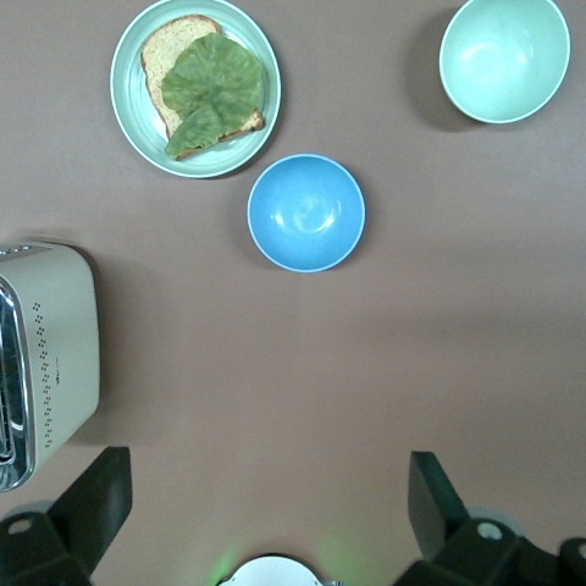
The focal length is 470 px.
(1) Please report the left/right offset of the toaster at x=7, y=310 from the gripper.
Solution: It comes to 27.4 centimetres left.
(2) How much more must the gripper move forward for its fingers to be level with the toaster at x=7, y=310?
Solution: The toaster at x=7, y=310 is 29.3 centimetres ahead.
